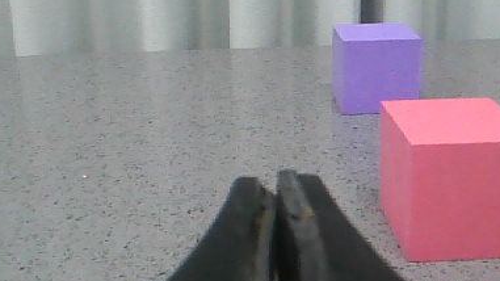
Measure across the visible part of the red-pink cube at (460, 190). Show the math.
Physical size ≈ 8.4 cm
Edge pixels: (460, 97), (460, 259)
Apparent size = 259 − 97 = 162 px
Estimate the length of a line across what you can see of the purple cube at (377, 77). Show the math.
Physical size ≈ 7.6 cm
Edge pixels: (377, 22), (377, 112)
Apparent size = 112 − 22 = 90 px
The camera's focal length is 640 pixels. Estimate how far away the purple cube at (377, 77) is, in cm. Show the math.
Distance from the camera = focal length × physical size / apparent size = 640 × 7.6 / 90 = 54.0 cm
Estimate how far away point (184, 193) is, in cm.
38.2
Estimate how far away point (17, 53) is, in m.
0.704
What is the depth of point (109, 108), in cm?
53.2
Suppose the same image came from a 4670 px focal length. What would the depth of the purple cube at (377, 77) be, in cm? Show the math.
Distance from the camera = focal length × physical size / apparent size = 4670 × 7.6 / 90 = 394.4 cm
